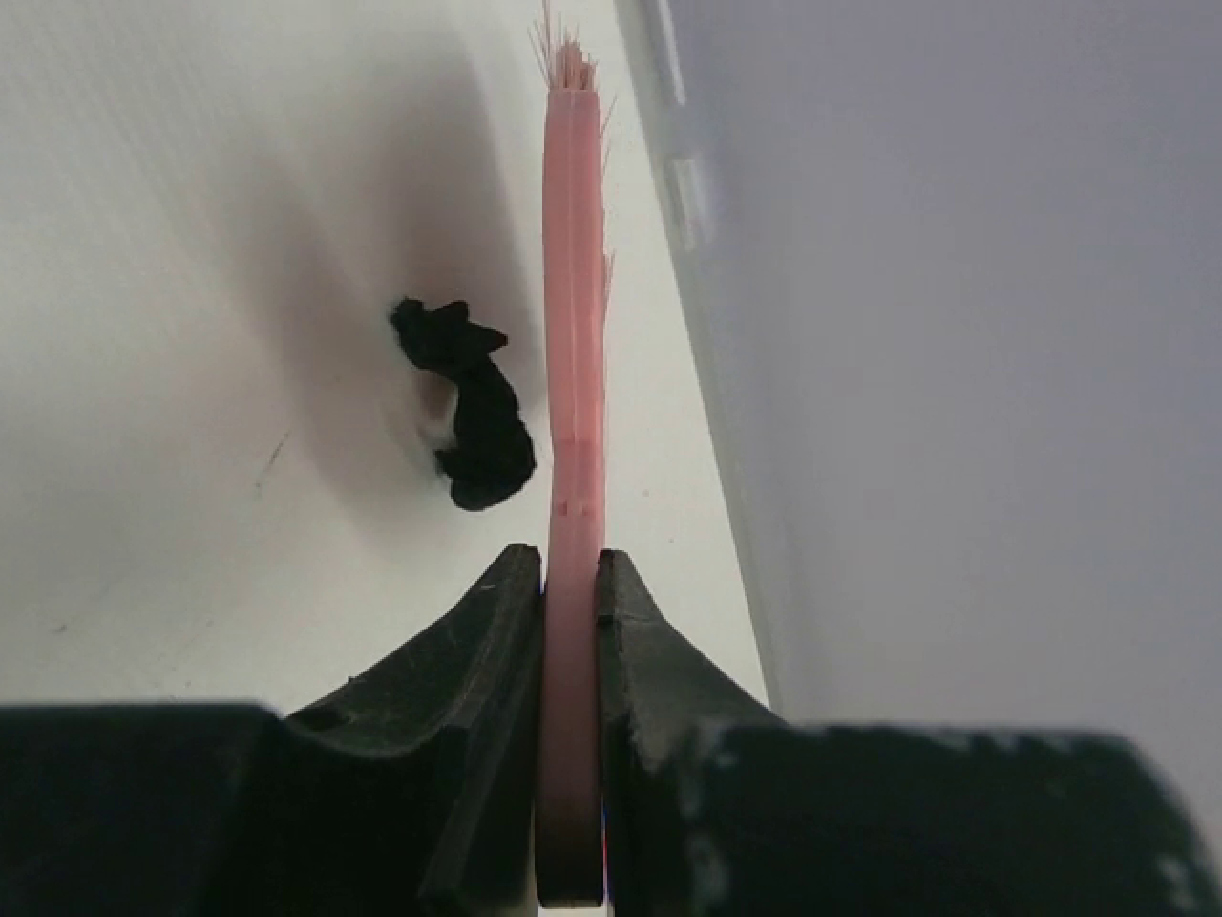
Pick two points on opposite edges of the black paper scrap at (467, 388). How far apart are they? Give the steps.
Actual span ≈ 6.3 cm
Edge pixels: (441, 307), (503, 500)
Apparent span = √((503 - 441)² + (500 - 307)²) = 203 px
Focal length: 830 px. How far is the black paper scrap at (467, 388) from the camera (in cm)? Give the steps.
Distance = focal length · actual span / apparent span = 830 · 6.3 / 203 = 25.8 cm
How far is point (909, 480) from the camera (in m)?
0.39
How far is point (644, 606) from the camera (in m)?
0.11
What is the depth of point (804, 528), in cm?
44.3
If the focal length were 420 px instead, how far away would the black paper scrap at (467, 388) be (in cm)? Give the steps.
Distance = focal length · actual span / apparent span = 420 · 6.3 / 203 = 13.0 cm
